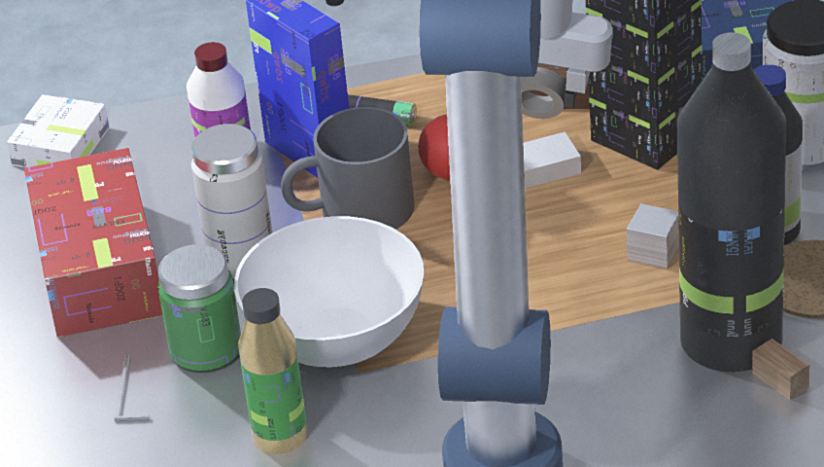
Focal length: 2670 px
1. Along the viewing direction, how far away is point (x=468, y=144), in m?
1.99 meters
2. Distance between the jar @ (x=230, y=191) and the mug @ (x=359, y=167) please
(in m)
0.13 meters
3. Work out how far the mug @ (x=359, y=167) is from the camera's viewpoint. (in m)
2.40 meters
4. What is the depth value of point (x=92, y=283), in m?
2.35 meters
